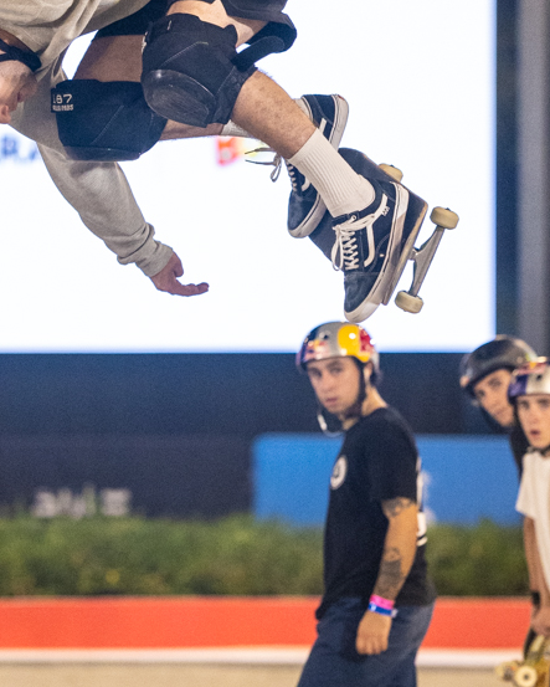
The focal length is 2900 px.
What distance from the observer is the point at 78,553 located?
19975mm

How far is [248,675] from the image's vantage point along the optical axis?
1612 centimetres

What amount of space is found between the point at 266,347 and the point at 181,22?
676 inches

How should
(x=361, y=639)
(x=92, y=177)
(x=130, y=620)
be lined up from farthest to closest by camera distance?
(x=130, y=620) > (x=361, y=639) > (x=92, y=177)

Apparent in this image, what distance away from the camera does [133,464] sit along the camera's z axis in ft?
84.1

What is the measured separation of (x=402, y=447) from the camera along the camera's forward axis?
10.1 meters

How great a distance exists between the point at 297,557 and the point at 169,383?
21.1ft

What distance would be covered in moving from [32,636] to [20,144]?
5.07 metres

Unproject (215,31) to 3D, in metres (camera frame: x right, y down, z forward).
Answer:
(-0.12, -0.62, 5.81)

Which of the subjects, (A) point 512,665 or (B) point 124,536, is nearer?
(A) point 512,665

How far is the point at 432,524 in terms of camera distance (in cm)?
2140

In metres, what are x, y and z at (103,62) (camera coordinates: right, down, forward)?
(-0.37, -0.61, 6.29)

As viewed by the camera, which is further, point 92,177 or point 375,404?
point 375,404

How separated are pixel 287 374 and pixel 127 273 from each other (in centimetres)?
496

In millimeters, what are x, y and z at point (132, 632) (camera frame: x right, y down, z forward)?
(-917, 1860, 18627)

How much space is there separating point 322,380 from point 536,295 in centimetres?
575

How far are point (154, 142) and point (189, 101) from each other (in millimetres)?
599

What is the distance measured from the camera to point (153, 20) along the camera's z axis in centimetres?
614

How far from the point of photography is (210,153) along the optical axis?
66.2 ft

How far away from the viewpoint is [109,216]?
271 inches

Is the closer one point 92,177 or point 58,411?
point 92,177

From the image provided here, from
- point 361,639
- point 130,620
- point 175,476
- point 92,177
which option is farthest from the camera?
point 175,476

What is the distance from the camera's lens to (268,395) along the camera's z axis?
85.5 ft
